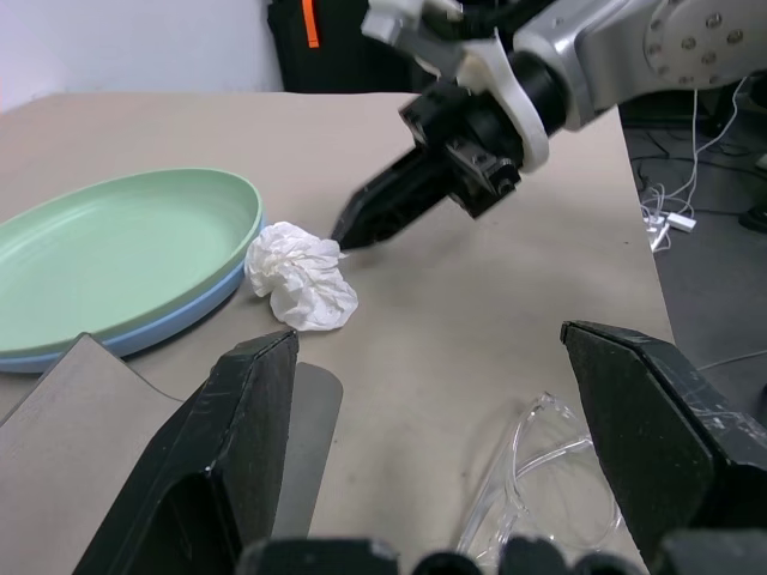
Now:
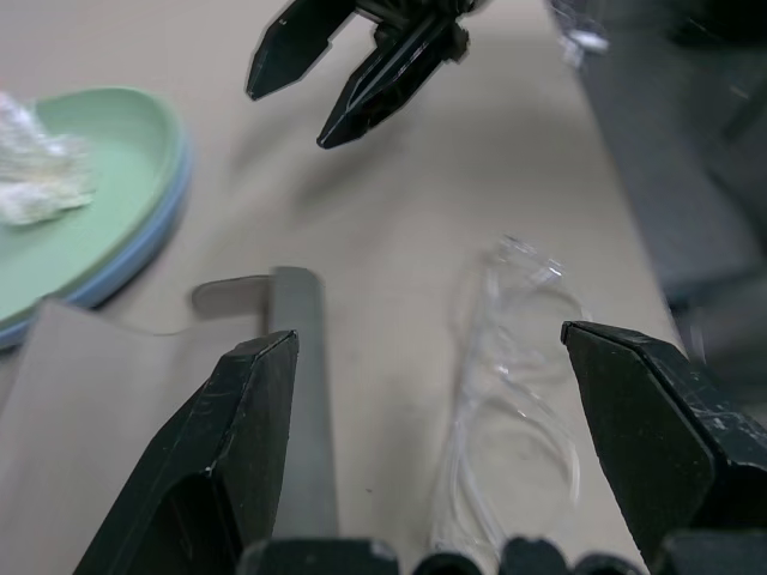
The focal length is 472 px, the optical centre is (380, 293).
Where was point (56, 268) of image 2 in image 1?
[107, 312]
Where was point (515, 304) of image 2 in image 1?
[538, 466]
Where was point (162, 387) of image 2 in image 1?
hidden
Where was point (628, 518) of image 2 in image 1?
on the gripper
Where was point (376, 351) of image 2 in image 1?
[377, 477]
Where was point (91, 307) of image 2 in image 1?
[121, 356]
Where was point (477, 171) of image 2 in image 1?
[526, 318]
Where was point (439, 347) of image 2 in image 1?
[444, 491]
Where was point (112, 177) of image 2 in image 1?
[186, 245]
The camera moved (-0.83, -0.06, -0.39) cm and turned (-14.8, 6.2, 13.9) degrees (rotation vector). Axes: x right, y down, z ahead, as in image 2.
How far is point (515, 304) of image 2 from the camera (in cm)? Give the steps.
Same point in image 1: (538, 466)
Lens distortion: small
Without the rotation = (538, 466) rotated by (14.8, -6.2, -13.9) degrees = (497, 302)
Parallax in x = 497 − 515 = -18 px
Pixels from centre = 497 − 380 = 117 px
Depth = (focal length × move right − pixels from centre × move ahead) / parallax = (472 × (-0.83) − 117 × (-0.39)) / (-18) = (-391.76 − (-45.63)) / (-18) = -346.13 / (-18) = 19.2 cm
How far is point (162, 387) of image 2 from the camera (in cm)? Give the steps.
Same point in image 1: hidden, so can't triangulate
Depth ≈ 19.5 cm
